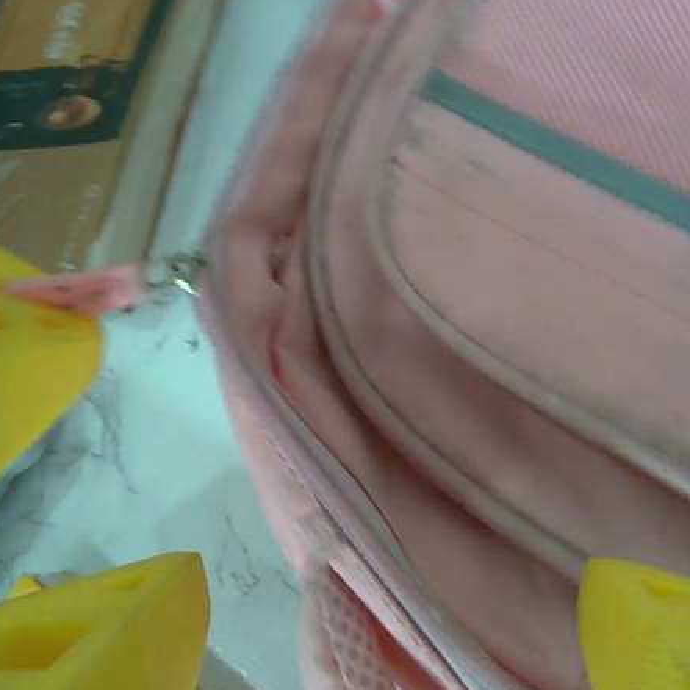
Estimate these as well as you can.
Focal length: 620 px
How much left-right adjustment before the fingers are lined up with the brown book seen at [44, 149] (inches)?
left 6

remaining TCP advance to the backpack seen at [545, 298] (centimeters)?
7

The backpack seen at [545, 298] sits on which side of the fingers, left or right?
right

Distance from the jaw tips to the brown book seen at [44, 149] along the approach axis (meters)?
0.20

